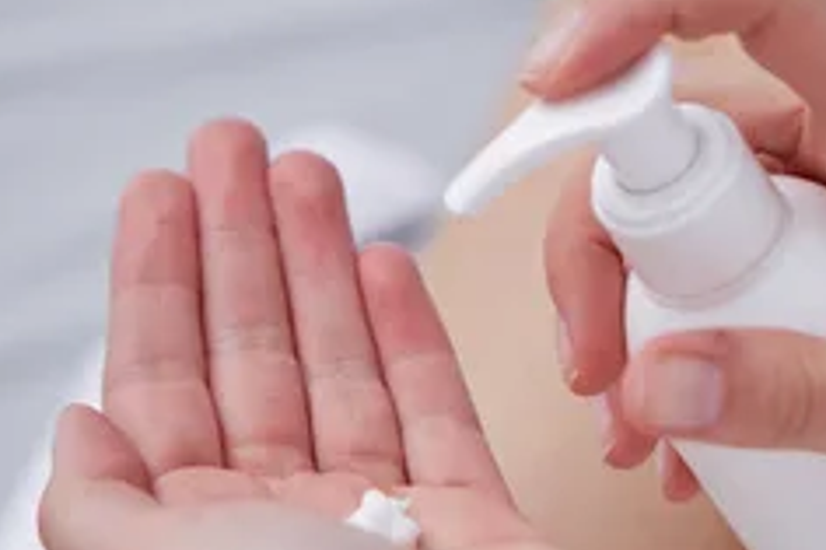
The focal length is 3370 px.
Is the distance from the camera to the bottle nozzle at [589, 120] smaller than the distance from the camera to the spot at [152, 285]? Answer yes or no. Yes.
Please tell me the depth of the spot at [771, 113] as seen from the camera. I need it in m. Roughly 0.76 m from the viewpoint.
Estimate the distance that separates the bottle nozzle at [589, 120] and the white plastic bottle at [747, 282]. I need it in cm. That's roughly 5 cm.
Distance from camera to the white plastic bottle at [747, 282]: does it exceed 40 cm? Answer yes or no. Yes.
